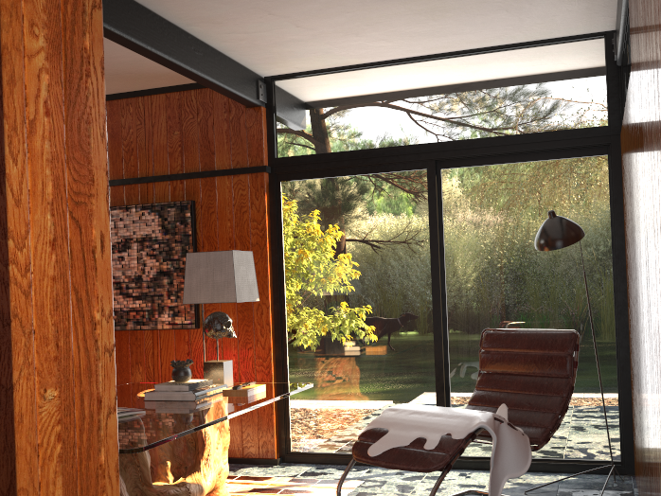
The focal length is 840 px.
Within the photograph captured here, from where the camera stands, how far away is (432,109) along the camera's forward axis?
209 inches

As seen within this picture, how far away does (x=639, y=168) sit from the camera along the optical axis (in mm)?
3057

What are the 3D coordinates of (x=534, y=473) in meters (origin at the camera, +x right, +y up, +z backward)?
(1.21, -1.34, -5.00)

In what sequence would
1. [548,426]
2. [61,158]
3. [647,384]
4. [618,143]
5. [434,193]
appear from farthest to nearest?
[434,193] > [618,143] > [548,426] > [647,384] > [61,158]

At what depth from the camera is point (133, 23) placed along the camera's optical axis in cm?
403

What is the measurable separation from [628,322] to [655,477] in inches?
86.3

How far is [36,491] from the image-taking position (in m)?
1.47

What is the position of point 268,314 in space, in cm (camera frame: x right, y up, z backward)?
(-41, -44, -551)

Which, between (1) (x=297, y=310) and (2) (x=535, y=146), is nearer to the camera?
(2) (x=535, y=146)

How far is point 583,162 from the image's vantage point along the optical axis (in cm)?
508

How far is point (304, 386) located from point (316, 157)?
173 cm

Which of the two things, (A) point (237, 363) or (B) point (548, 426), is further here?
(A) point (237, 363)

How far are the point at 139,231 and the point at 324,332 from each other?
1465 mm

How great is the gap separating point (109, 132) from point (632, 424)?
391 centimetres

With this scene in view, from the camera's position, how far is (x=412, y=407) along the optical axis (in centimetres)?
411

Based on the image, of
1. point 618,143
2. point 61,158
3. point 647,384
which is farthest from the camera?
point 618,143

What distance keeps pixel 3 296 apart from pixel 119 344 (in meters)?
4.56

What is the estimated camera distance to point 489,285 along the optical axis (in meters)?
5.22

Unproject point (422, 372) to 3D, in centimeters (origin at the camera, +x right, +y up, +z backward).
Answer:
(58, -78, -527)

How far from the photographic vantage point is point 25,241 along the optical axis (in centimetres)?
148

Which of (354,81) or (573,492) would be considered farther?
(354,81)

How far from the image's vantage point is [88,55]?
1.72 metres

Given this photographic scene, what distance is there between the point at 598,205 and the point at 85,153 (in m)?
3.95
